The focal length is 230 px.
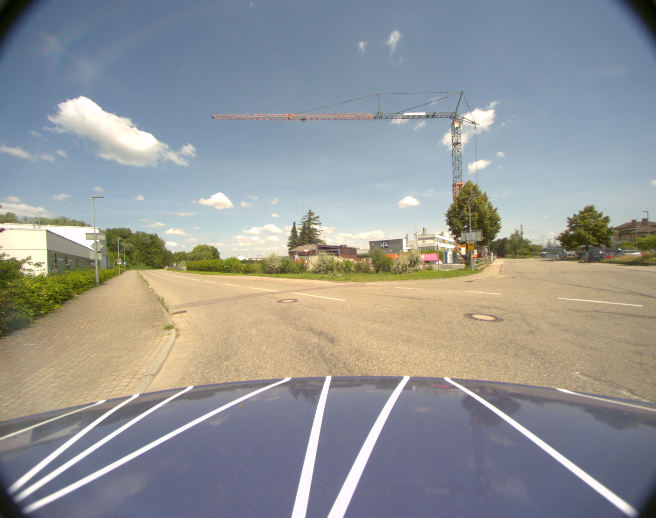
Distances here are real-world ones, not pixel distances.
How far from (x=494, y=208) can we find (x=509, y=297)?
89.0ft

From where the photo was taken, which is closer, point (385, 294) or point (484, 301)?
point (484, 301)

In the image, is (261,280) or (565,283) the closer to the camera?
(565,283)

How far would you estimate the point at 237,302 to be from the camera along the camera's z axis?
30.7 ft

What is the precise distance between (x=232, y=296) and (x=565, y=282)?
17.2m

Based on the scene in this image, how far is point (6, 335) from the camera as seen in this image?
495 cm

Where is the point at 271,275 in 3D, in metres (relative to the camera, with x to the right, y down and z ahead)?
(-6.51, 1.58, 26.06)

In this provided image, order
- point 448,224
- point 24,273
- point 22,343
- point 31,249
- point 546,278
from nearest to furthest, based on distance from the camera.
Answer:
point 22,343, point 24,273, point 546,278, point 31,249, point 448,224

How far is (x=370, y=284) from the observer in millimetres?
14996

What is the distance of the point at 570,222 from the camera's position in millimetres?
42325

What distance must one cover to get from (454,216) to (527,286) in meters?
22.2

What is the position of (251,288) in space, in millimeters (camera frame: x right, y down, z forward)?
(-4786, 1675, 14113)

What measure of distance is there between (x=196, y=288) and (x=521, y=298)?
56.2 ft

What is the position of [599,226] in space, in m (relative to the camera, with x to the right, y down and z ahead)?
(45.32, -5.85, 38.56)

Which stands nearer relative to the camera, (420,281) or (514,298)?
(514,298)

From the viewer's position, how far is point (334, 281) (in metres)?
17.5

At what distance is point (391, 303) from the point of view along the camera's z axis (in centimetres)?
837

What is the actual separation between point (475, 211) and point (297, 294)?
29.4 metres

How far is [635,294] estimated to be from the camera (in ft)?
27.4

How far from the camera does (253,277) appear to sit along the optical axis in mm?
24876

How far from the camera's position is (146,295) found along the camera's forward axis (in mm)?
12289

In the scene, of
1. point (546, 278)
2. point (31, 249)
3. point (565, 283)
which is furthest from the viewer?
point (31, 249)

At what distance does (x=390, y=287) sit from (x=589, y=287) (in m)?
8.55
